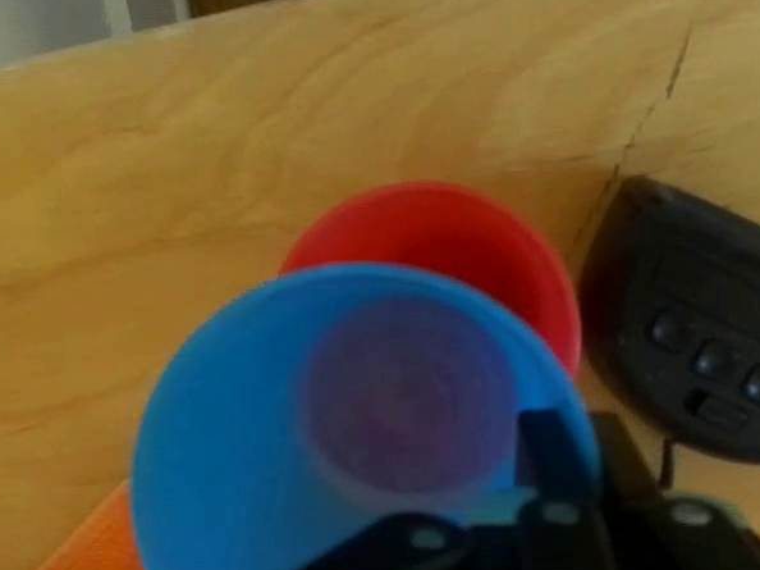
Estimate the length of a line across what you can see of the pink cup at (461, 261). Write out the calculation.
Real size: about 6.3 cm
Edges: (323, 215), (574, 299)
Size in pixels = sqrt((574 - 323)^2 + (299 - 215)^2) = 265 px
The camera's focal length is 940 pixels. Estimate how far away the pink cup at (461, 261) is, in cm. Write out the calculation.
Distance from the camera = focal length * real size / size in pixels = 940 * 6.3 / 265 = 22.3 cm
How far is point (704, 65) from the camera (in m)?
0.29
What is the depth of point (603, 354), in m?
0.28
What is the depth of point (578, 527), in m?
0.12
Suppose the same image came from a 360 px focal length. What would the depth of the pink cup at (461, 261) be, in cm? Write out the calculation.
Distance from the camera = focal length * real size / size in pixels = 360 * 6.3 / 265 = 8.6 cm
